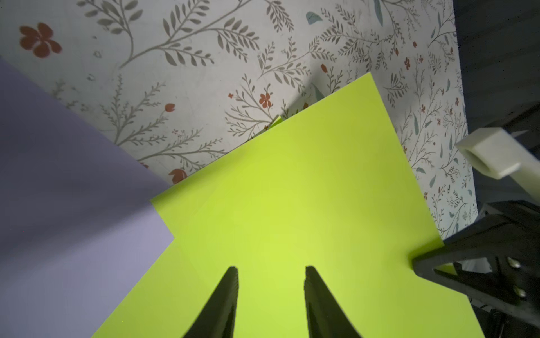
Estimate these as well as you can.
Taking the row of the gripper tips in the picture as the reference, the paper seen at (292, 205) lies above it.
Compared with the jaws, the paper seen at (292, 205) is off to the right.
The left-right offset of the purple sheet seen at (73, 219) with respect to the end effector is 0.119 m left.
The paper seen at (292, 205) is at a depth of 0.156 m.
